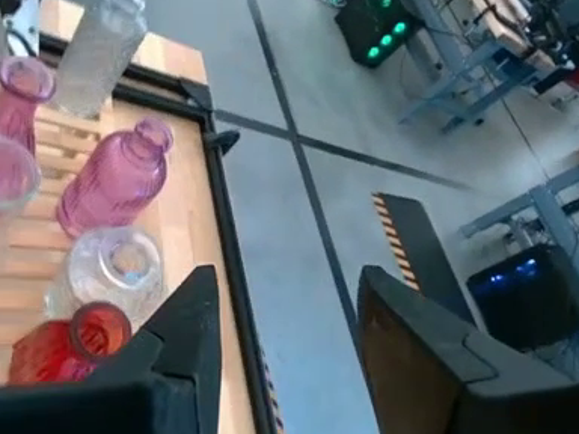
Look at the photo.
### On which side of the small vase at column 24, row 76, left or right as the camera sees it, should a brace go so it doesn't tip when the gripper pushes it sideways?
left

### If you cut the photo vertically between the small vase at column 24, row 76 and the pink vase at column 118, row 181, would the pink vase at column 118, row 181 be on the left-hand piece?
no

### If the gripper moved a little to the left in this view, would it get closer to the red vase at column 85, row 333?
yes

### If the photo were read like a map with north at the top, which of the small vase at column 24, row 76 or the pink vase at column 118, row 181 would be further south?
the pink vase

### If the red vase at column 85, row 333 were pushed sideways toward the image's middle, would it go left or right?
right

